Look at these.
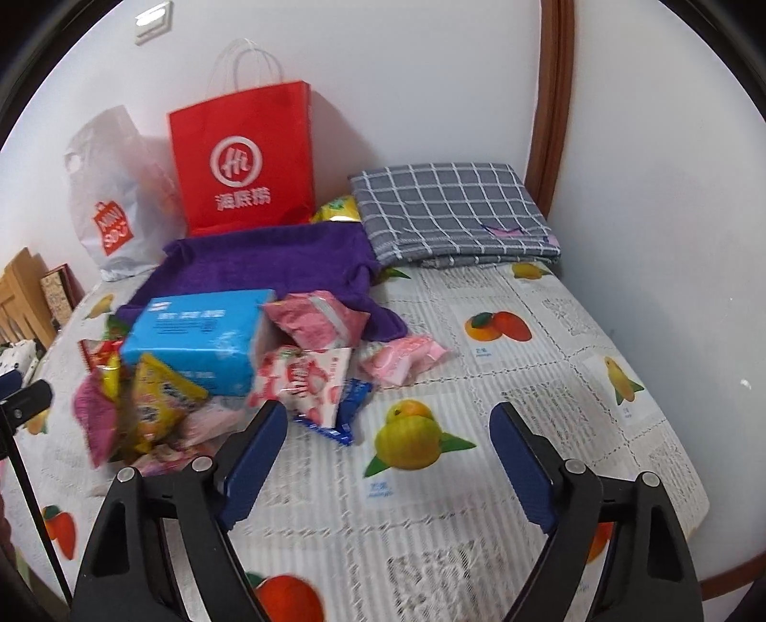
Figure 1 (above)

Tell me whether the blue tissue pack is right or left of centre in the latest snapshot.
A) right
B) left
B)
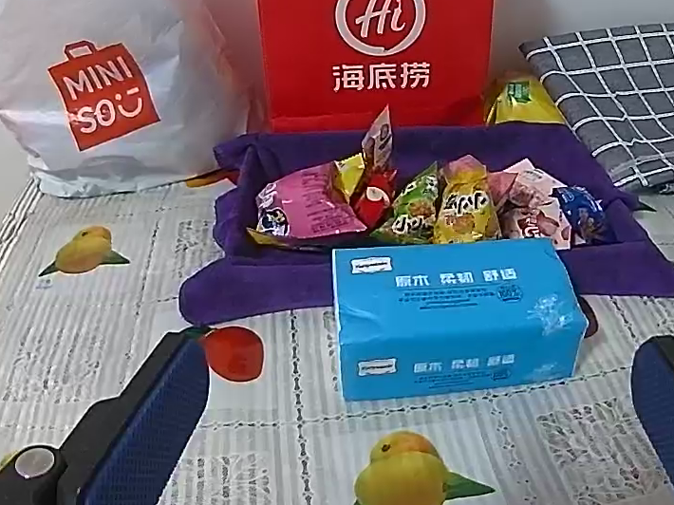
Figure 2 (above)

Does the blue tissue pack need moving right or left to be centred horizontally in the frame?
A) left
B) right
A)
